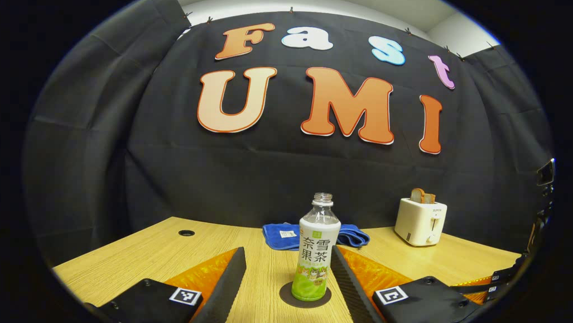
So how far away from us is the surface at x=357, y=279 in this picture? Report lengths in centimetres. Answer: 8.3 centimetres.
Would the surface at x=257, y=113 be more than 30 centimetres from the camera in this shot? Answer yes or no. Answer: yes
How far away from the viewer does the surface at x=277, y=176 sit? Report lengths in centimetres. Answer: Somewhere near 58.9 centimetres.
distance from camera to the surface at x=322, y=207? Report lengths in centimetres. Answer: 22.7 centimetres, roughly.
